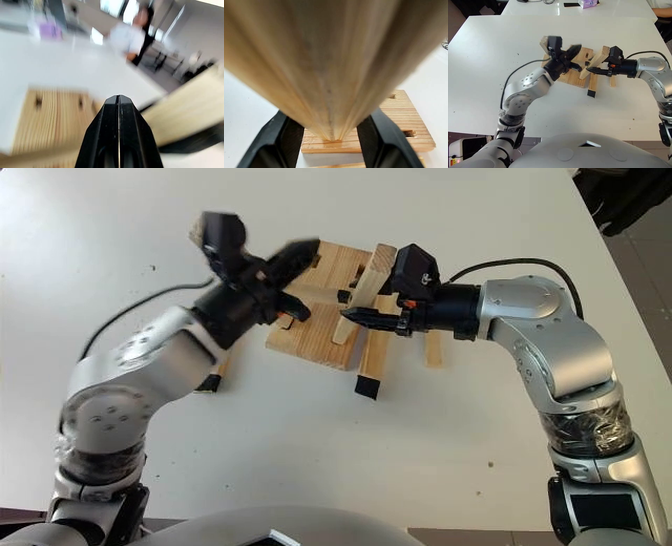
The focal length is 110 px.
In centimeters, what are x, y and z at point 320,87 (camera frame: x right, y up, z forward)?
(-0.7, 0.1, 5.5)

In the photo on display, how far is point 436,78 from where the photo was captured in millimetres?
353

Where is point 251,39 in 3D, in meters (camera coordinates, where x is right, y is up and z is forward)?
(-0.034, 0.021, 0.044)

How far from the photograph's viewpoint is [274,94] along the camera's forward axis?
2.43 inches

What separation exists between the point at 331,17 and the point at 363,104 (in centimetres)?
4.9

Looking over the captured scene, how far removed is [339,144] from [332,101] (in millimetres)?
81

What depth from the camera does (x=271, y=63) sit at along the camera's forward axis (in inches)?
1.95

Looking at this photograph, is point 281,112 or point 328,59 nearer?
point 328,59

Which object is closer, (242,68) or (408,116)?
(242,68)

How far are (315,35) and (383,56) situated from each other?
0.031 metres

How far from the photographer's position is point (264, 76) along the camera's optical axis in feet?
0.176

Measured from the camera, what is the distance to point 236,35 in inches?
1.71

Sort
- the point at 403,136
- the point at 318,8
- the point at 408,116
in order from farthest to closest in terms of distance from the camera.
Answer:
1. the point at 408,116
2. the point at 403,136
3. the point at 318,8

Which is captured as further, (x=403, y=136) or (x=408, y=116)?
(x=408, y=116)

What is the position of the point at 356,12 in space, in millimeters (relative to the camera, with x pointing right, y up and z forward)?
(8, 27, 38)

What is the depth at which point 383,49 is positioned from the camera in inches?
1.84

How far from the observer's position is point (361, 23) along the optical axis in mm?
40

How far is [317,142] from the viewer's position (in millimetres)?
122

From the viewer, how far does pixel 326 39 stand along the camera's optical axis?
0.139ft

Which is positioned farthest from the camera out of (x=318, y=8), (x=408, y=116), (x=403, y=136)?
(x=408, y=116)

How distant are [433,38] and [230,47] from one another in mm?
90

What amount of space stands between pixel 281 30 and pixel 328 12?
0.020m
